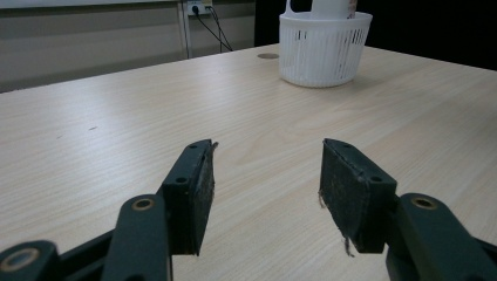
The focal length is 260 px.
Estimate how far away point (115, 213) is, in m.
0.180
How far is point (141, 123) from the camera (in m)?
0.294
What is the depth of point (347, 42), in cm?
34.9
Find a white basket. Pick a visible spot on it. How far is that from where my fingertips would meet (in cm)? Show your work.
Where the fingertips would meet: at (270, 157), depth ≈ 11.4 cm
White basket: at (321, 43), depth ≈ 33.9 cm
Ahead = object depth - fingertip depth = 33.9 - 11.4 = 22.5 cm
Right of the fingertips ≈ 8.8 cm
Down from the fingertips ≈ -13.7 cm
Straight-line distance = sqrt(ahead^2 + right^2 + down^2) = sqrt(22.5^2 + 8.8^2 + (-13.7)^2) = 27.8 cm
